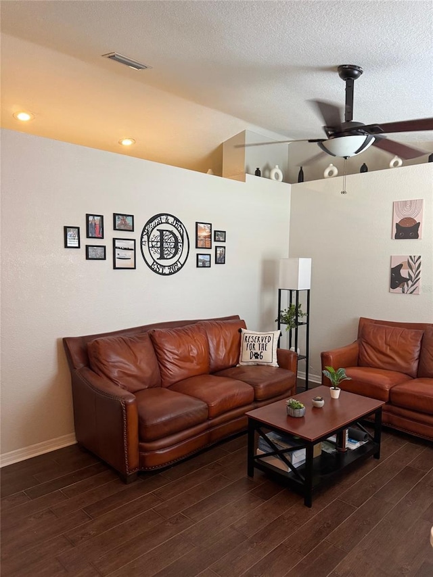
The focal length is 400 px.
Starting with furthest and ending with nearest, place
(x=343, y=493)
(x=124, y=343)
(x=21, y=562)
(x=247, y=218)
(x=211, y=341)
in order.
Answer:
(x=247, y=218)
(x=211, y=341)
(x=124, y=343)
(x=343, y=493)
(x=21, y=562)

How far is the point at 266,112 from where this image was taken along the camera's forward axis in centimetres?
435

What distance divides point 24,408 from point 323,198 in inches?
161

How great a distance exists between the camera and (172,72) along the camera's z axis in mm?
3439

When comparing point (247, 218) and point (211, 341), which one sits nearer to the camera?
point (211, 341)

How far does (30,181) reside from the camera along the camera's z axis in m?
3.12

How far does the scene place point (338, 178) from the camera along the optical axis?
500 centimetres

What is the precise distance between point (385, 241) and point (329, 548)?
338cm

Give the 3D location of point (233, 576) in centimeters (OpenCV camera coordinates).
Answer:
(9, 144, 201)

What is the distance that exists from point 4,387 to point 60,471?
0.76 meters

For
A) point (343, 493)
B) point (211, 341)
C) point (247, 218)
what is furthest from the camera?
point (247, 218)

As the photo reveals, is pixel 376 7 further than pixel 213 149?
No

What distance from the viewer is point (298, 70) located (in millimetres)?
3238

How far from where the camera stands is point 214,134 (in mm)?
4914

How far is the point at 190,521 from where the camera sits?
2.43 metres

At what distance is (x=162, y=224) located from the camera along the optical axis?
4.06 meters

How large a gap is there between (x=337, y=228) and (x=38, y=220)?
3.47 metres

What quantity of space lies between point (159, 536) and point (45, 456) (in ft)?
4.55

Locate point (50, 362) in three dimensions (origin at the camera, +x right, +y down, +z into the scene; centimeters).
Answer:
(-137, 61, 331)

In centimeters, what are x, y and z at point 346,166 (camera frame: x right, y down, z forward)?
(164, -155, 511)

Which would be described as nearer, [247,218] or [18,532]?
[18,532]

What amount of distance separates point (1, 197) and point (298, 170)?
392cm

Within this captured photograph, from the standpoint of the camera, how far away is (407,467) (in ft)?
10.1
